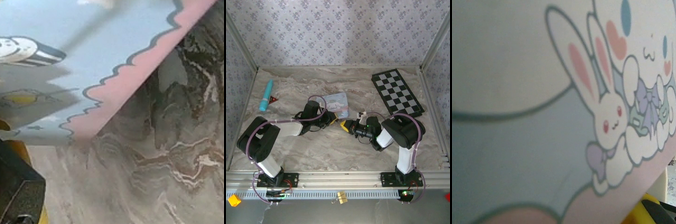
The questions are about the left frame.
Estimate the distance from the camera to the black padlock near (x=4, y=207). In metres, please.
About 0.094 meters.
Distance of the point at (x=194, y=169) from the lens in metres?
Looks like 0.149 meters.
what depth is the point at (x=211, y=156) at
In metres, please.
Its depth is about 0.139 meters.
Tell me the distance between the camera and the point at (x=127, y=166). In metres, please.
That's 0.209 meters.
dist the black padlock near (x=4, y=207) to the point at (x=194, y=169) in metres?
Straight line: 0.075 meters.
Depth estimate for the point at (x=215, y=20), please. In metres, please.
It's about 0.130 meters away.
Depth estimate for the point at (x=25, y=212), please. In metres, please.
That's 0.098 meters.
